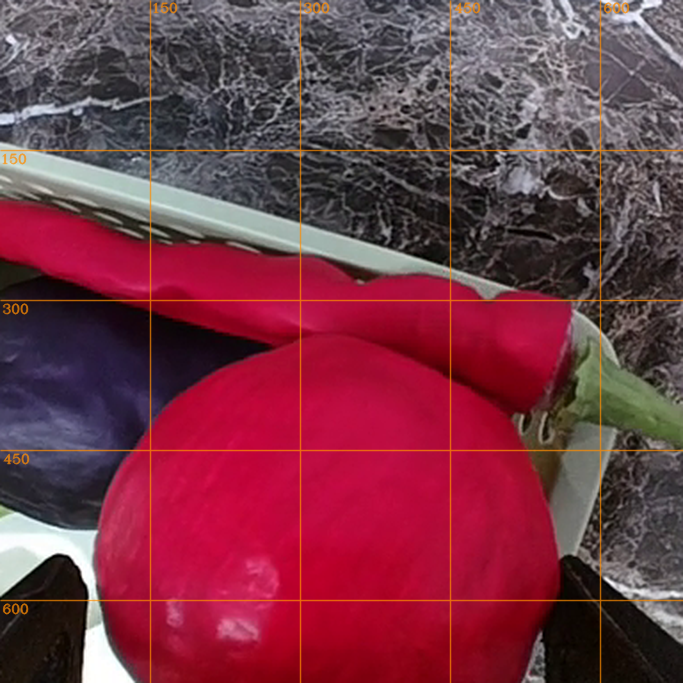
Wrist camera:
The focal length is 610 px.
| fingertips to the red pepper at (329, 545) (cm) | 3.1 |
